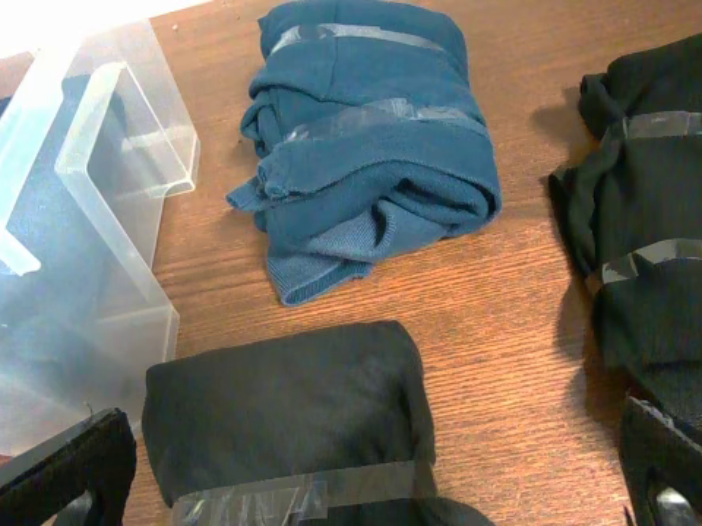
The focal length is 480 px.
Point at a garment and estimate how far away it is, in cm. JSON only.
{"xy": [372, 184], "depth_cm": 22.3}
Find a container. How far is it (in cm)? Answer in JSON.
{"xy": [37, 320], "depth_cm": 16.4}
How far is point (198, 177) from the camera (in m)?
0.338
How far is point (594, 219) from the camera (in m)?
0.241
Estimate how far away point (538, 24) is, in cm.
37.7
